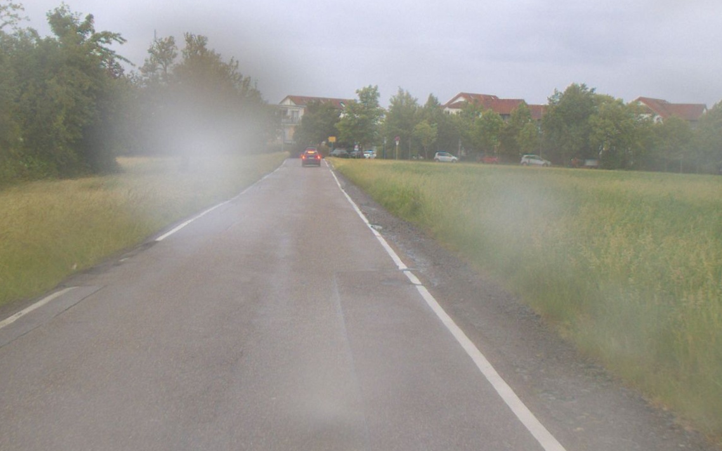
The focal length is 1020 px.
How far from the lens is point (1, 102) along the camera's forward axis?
3697 centimetres

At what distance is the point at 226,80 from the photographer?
60.0 m

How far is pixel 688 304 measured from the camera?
27.5 feet

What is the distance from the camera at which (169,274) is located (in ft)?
43.9

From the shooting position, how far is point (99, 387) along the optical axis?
689 cm

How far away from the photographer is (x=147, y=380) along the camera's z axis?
7.07 meters

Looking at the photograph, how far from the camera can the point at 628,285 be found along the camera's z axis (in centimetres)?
971

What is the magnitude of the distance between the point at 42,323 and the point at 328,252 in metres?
7.61

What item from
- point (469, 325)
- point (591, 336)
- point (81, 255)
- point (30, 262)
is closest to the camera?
point (591, 336)

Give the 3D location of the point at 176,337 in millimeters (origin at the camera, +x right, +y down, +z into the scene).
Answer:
(-1584, 914, 8842)

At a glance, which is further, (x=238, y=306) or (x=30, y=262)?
(x=30, y=262)

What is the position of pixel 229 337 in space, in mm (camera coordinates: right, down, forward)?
(-1140, 923, 8966)

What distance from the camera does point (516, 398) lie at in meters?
7.01

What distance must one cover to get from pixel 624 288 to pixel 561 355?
1121mm

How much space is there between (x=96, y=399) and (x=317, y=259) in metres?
9.17

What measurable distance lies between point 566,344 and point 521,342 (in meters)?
0.49

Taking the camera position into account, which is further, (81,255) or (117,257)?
(117,257)

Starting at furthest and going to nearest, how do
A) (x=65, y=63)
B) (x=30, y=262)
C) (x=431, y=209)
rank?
(x=65, y=63) > (x=431, y=209) > (x=30, y=262)

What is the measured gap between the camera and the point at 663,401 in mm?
6948

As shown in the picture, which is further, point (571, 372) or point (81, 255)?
point (81, 255)

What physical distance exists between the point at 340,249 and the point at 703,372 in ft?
35.8

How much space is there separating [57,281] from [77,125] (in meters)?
35.1

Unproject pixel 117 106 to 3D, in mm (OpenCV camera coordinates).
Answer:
(-11997, -5564, 50002)
